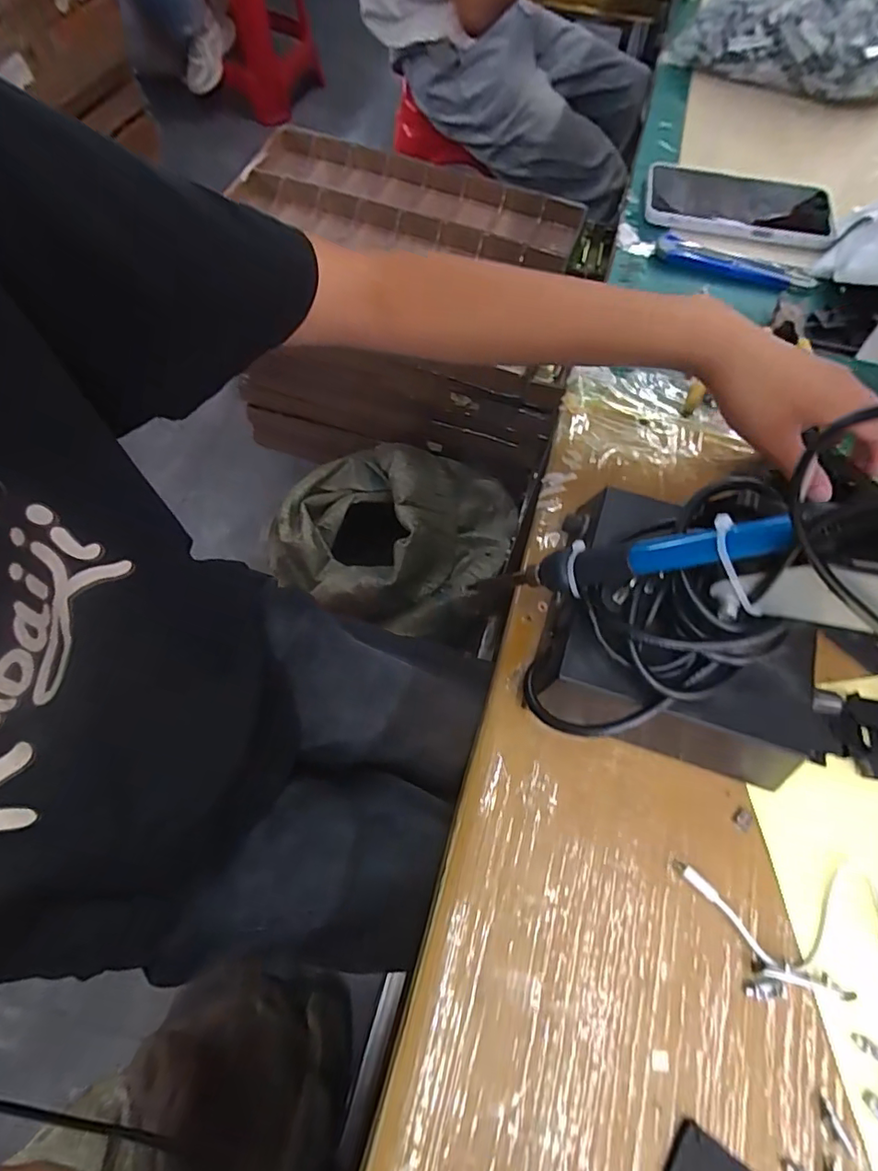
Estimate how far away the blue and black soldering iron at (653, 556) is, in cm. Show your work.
Edges: (479, 584), (793, 529)
Actual size parallel to the image plane ≈ 15.5 cm
Apparent size = √((793 - 479)² + (584 - 529)²) = 319 px
Focal length ≈ 540 px
Depth = focal length · actual size / apparent size = 540 · 15.5 / 319 = 26.2 cm
